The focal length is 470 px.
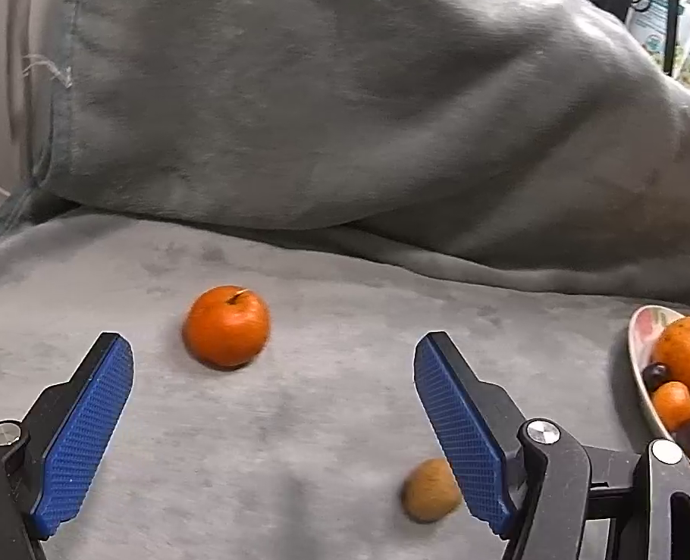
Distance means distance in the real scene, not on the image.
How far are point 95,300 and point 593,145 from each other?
1.094ft

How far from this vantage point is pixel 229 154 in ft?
0.849

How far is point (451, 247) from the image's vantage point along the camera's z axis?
1.134ft

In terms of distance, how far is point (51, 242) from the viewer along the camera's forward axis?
0.227m

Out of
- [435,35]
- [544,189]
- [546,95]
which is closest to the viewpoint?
[435,35]

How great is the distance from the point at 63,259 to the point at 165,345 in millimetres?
81

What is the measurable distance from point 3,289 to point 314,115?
0.197 metres

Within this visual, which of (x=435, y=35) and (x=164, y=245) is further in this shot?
(x=164, y=245)

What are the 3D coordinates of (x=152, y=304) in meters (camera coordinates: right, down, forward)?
(-0.101, 0.015, 0.232)

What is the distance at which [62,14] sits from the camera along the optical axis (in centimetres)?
17.2

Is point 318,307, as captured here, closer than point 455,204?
Yes

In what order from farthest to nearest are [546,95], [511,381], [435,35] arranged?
[511,381] > [546,95] > [435,35]

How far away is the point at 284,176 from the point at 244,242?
52mm

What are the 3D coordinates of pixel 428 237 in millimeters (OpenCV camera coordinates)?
(61, -30, 337)

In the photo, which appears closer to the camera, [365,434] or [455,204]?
[365,434]

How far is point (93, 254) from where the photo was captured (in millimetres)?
238

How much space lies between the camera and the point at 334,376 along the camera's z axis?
0.240 meters

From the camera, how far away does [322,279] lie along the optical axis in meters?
0.289

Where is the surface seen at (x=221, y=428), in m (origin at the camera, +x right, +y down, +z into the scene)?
(-0.053, 0.068, 0.198)

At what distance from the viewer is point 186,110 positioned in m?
0.242

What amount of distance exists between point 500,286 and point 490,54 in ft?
0.606

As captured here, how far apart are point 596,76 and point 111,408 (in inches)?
12.40

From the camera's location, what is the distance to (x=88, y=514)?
5.75 inches
